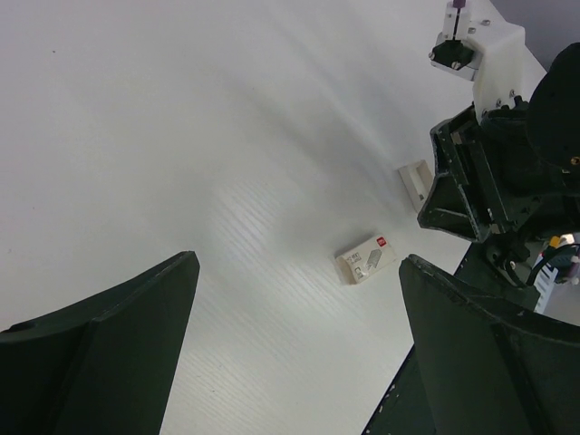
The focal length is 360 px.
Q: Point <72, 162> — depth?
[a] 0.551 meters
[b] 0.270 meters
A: [b]
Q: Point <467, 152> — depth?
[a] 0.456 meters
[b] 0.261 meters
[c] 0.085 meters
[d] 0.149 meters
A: [b]
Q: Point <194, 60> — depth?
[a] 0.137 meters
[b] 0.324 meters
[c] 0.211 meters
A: [b]
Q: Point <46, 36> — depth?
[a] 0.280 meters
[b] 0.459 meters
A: [a]
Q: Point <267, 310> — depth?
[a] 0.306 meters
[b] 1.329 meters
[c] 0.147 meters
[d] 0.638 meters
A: [a]
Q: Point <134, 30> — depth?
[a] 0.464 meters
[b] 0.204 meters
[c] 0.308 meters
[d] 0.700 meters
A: [c]
